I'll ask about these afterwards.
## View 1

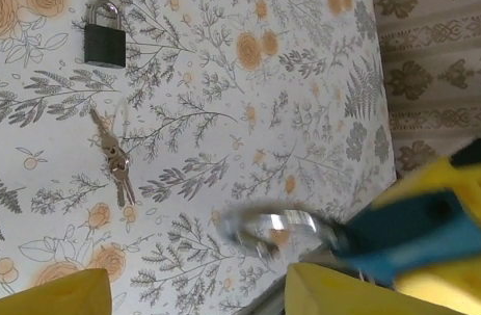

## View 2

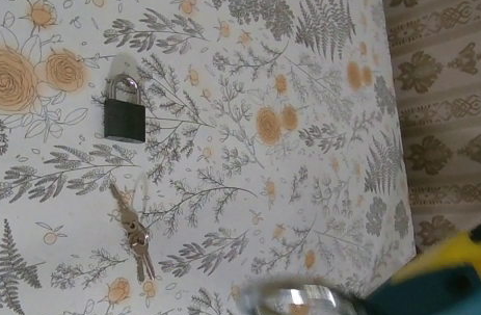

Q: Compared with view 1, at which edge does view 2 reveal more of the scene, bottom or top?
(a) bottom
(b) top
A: (b)
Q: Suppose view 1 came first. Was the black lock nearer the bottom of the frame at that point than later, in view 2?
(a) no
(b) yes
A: (a)
